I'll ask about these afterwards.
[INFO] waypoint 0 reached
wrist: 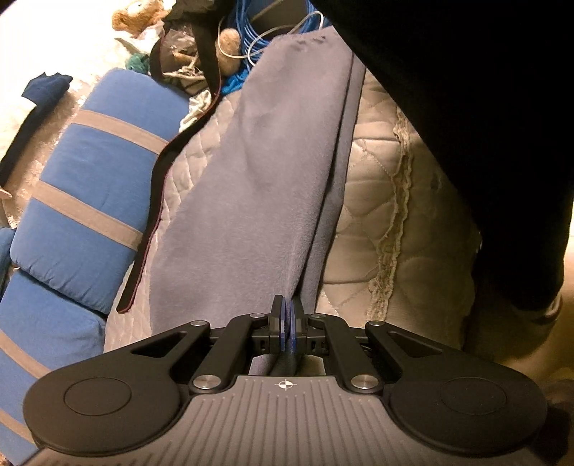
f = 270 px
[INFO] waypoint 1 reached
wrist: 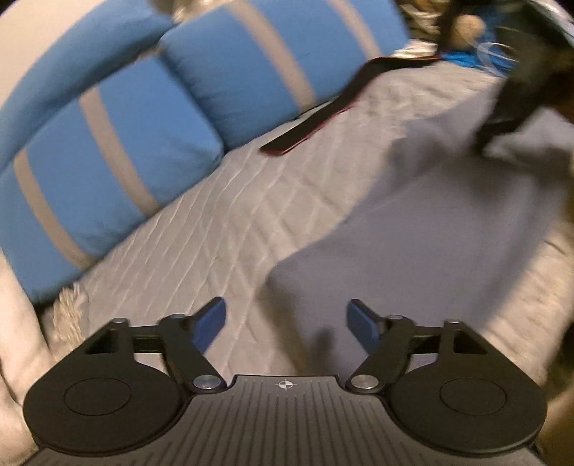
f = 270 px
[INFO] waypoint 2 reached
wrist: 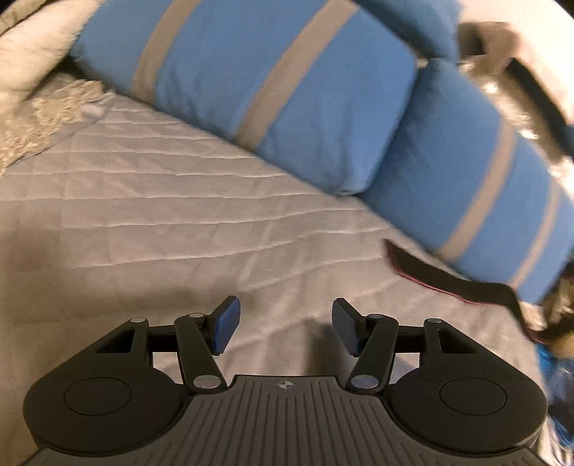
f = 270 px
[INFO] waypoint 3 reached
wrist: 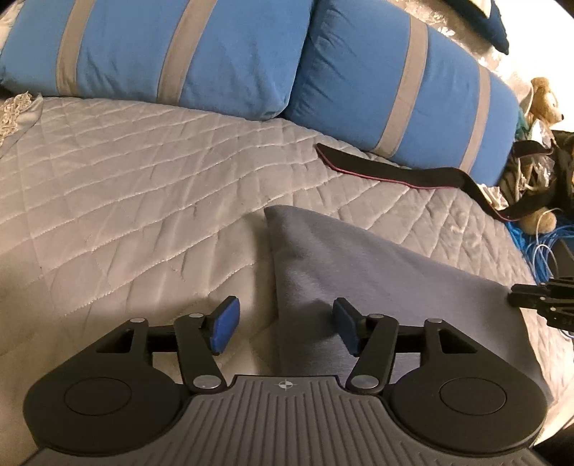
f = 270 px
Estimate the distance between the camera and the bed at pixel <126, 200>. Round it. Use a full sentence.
The depth of the bed at pixel <126, 200> is 21 cm.
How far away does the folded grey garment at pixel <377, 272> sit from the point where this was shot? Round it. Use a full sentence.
In this image, the depth of the folded grey garment at pixel <377, 272> is roughly 18 cm.
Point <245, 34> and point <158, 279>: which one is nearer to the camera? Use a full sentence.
Out of point <245, 34> and point <158, 279>, closest to the camera is point <158, 279>.
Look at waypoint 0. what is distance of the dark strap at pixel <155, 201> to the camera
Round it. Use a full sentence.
The camera sees the dark strap at pixel <155, 201> at a depth of 51 cm.
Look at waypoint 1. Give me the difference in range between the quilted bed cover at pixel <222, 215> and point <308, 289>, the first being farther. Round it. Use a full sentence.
From the viewpoint, the quilted bed cover at pixel <222, 215> is farther than point <308, 289> by approximately 18 cm.
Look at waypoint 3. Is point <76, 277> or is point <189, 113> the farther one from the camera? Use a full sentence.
Between point <76, 277> and point <189, 113>, the one lying at greater depth is point <189, 113>.
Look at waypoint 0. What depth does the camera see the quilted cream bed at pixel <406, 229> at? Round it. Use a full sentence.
The camera is separated from the quilted cream bed at pixel <406, 229> by 17 cm.
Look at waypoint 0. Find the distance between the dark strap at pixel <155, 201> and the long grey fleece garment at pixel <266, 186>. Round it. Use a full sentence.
From the dark strap at pixel <155, 201> to the long grey fleece garment at pixel <266, 186> it is 37 cm.
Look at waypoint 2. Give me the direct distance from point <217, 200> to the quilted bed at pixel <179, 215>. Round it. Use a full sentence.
The estimated distance from the quilted bed at pixel <179, 215> to point <217, 200> is 5 cm.
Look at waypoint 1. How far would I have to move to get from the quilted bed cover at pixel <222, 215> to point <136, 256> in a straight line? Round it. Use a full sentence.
From the quilted bed cover at pixel <222, 215> to point <136, 256> it is 21 cm.
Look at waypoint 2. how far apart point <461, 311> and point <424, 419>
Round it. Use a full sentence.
The real-world distance between point <461, 311> and point <424, 419> is approximately 42 cm.
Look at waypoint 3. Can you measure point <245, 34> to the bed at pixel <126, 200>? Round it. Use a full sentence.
The 3D distance between point <245, 34> and the bed at pixel <126, 200> comes to 31 cm.
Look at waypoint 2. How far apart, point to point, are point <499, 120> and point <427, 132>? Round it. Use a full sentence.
As the crow flies, point <499, 120> to point <427, 132> is 18 cm.
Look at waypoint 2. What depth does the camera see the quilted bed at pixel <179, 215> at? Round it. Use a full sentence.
The quilted bed at pixel <179, 215> lies at roughly 24 cm from the camera.
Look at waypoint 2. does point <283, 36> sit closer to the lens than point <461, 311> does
Yes.
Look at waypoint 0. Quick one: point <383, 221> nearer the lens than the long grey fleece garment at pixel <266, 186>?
Yes.
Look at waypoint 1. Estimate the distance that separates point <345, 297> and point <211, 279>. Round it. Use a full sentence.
In the real scene, point <345, 297> and point <211, 279> are separated by 19 cm, point to point.
